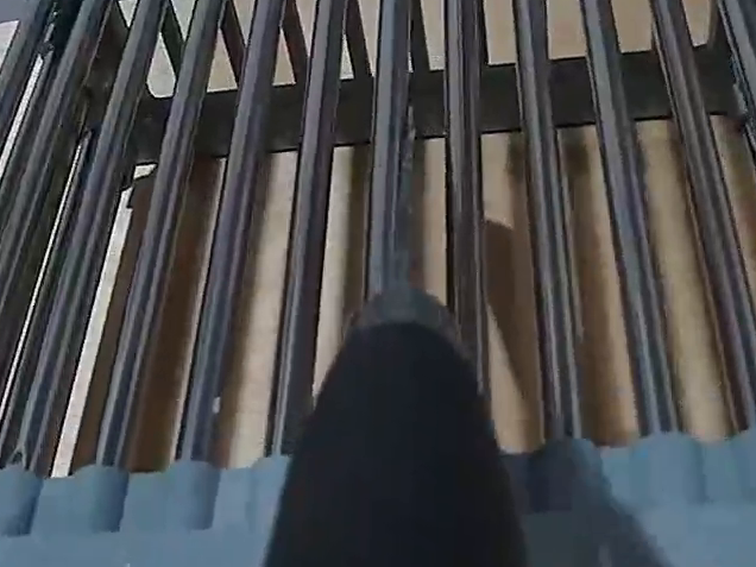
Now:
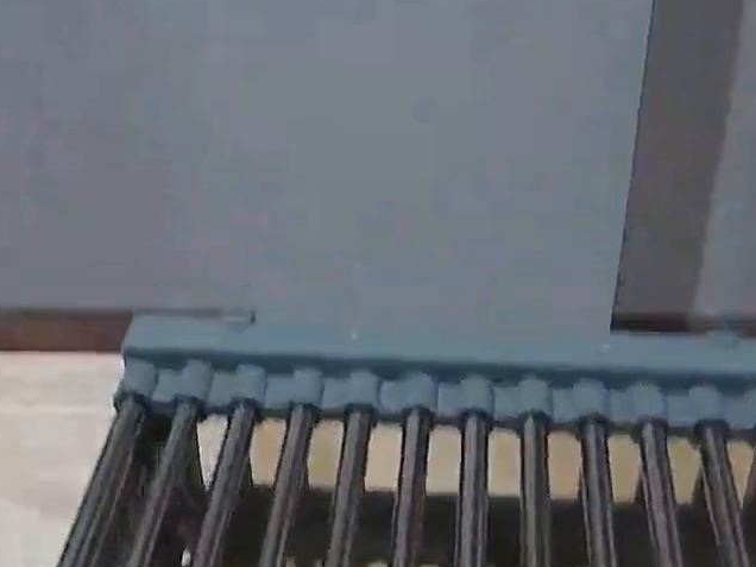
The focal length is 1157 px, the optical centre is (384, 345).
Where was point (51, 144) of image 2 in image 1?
out of view
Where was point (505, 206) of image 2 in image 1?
out of view
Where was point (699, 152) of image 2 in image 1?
out of view
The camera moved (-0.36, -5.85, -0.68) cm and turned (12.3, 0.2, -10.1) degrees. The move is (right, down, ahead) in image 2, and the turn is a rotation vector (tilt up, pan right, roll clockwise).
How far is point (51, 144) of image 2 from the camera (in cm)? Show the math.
Match in image 1: out of view, so can't triangulate
Depth by eye ≈ 167.1 cm
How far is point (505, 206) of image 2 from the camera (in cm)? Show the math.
Match in image 1: out of view, so can't triangulate
Depth by eye ≈ 151.0 cm
